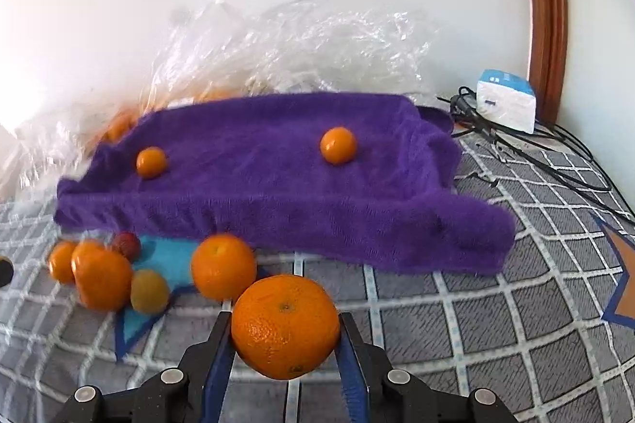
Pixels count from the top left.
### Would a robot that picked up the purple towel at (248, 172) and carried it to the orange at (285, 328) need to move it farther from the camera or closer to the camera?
closer

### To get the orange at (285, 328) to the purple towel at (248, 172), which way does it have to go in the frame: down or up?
up

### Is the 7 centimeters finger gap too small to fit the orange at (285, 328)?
nope

